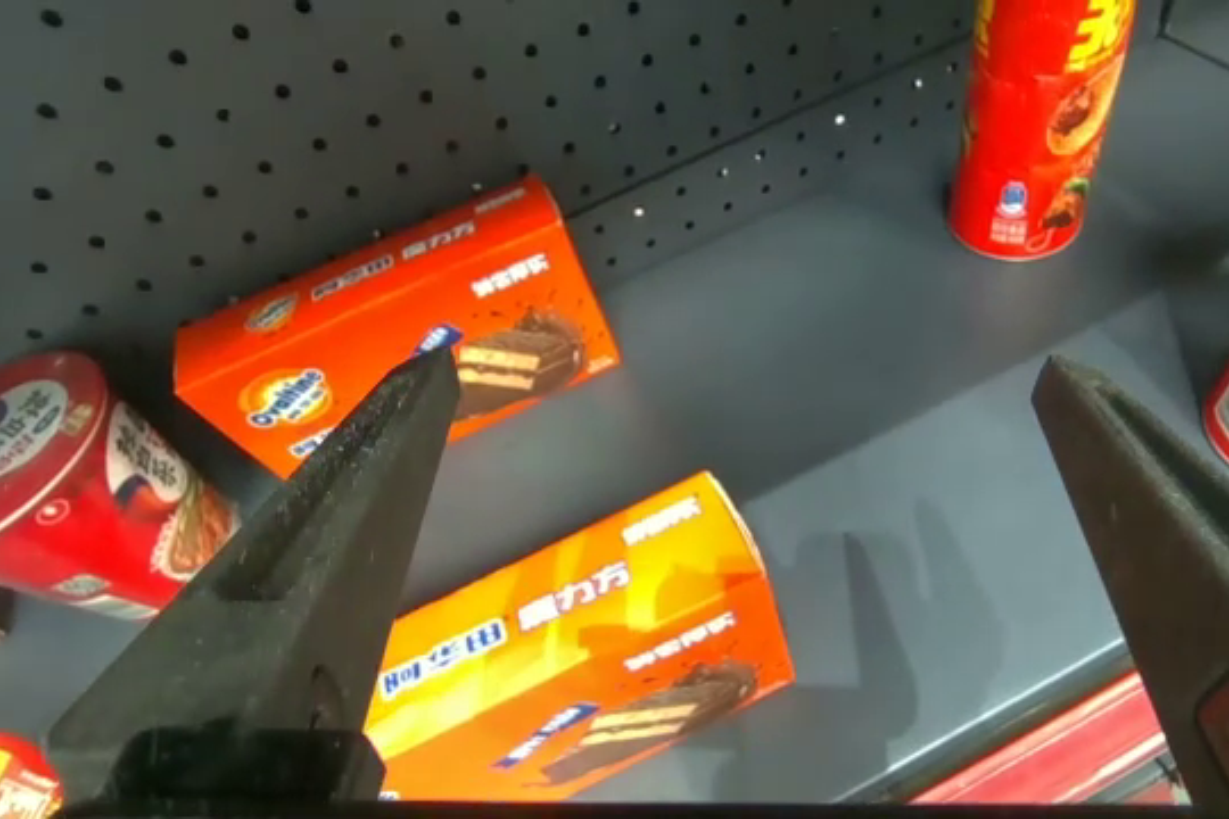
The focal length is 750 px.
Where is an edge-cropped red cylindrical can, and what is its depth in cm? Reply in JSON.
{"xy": [1048, 42], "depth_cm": 30.1}
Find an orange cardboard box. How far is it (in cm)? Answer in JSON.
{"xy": [599, 649], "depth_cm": 20.8}
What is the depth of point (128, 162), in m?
0.301
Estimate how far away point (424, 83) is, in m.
0.327
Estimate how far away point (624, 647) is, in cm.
21.0
